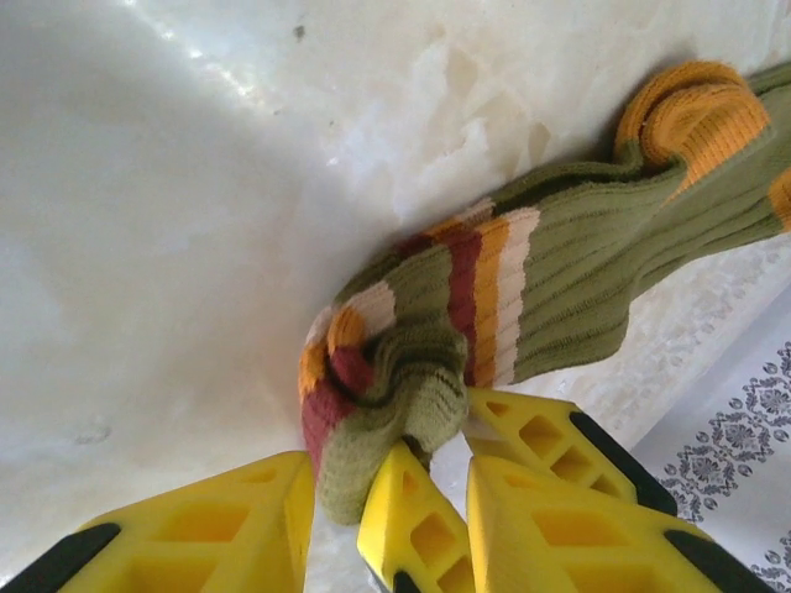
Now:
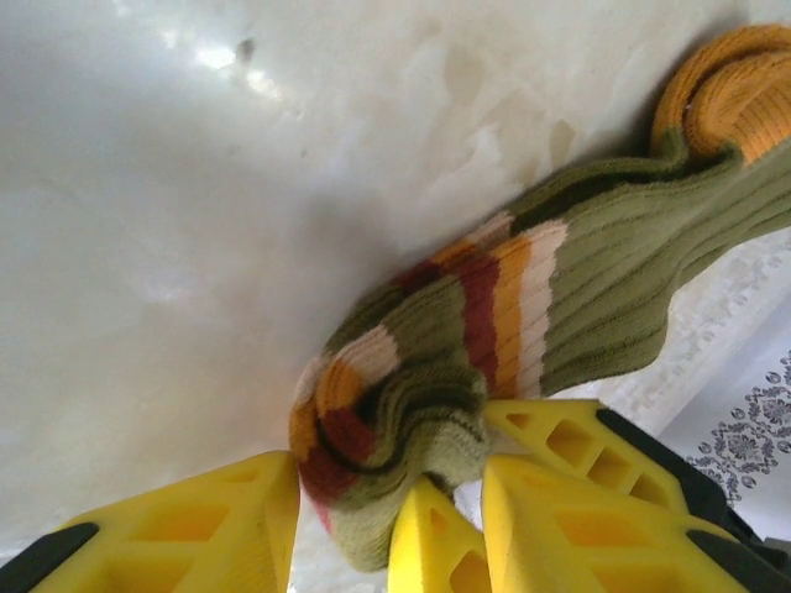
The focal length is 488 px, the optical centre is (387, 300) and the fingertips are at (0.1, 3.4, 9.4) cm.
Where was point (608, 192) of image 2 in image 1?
[575, 187]
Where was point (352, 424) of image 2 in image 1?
[356, 361]
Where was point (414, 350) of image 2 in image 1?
[407, 310]
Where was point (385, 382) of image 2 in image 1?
[383, 335]
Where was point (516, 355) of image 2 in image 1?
[493, 334]
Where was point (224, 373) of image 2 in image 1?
[246, 309]
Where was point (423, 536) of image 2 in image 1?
[393, 498]
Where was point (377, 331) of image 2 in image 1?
[380, 285]
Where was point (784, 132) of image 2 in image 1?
[725, 153]
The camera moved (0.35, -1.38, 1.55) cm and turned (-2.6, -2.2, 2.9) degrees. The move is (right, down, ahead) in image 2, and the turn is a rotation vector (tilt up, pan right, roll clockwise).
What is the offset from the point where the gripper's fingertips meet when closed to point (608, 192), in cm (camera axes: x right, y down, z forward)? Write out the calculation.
In image 1: (575, 187)
Lens distortion: small
With the camera's turn undone = (575, 187) rotated by (2.6, 2.2, -2.9) degrees = (593, 151)
Parallax in y = 151 - 192 = -41 px
Pixels from centre = 151 - 300 = -149 px
Depth = (focal length * move down - pixels from centre * move ahead) / parallax = (488 * (-1.38) - (-149) * 1.55) / (-41) = (-673.44 - (-230.95)) / (-41) = -442.49 / (-41) = 10.8 cm
Right of the camera = (x - centre x) * depth / focal length = (608 - 387) * 10.8 / 488 = 4.9 cm
Down from the camera = (y - centre y) * depth / focal length = (192 - 300) * 10.8 / 488 = -2.4 cm
Offset = (right, down, depth) - fingertips = (4.9, -2.4, 10.8) - (0.1, 3.4, 9.4) = (4.8, -5.8, 1.4) cm
Is that point where the fingertips would close? no
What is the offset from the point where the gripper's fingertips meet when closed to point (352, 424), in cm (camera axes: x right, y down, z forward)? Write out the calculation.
In image 1: (356, 361)
Lens distortion: small
With the camera's turn undone = (356, 361) rotated by (2.6, 2.2, -2.9) degrees = (377, 340)
Parallax in y = 340 - 424 = -84 px
Pixels from centre = 340 - 300 = 40 px
Depth = (focal length * move down - pixels from centre * move ahead) / parallax = (488 * (-1.38) - 40 * 1.55) / (-84) = (-673.44 - 62) / (-84) = -735.44 / (-84) = 8.8 cm
Right of the camera = (x - centre x) * depth / focal length = (352 - 387) * 8.8 / 488 = -0.6 cm
Down from the camera = (y - centre y) * depth / focal length = (424 - 300) * 8.8 / 488 = 2.2 cm
Offset = (right, down, depth) - fingertips = (-0.6, 2.2, 8.8) - (0.1, 3.4, 9.4) = (-0.7, -1.2, -0.6) cm
Is that point where the fingertips would close? maybe
